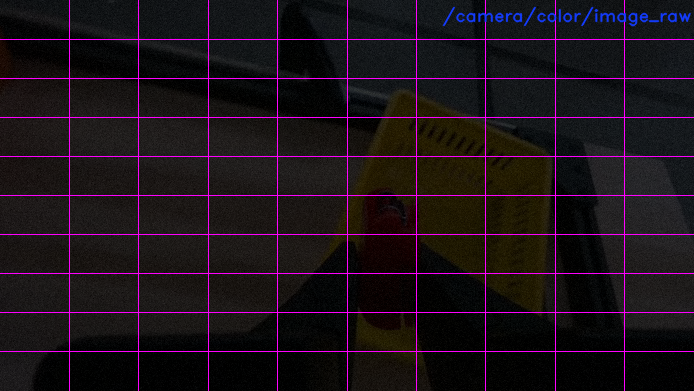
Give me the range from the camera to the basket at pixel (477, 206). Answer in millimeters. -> about 266 mm
